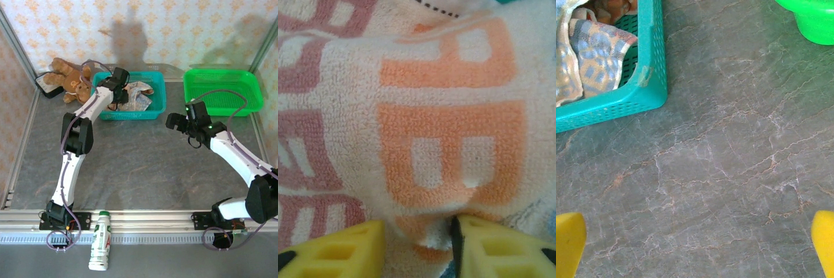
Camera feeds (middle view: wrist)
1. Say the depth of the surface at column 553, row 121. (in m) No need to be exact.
Roughly 0.07 meters.
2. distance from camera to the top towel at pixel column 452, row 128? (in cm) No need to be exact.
Roughly 7 centimeters.
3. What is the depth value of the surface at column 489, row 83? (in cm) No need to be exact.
Roughly 8 centimeters.
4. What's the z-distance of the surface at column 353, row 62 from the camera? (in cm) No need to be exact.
Roughly 8 centimeters.
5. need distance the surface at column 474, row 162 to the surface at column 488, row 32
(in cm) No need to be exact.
Roughly 5 centimeters.
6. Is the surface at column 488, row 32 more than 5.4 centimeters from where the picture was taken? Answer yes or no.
Yes.
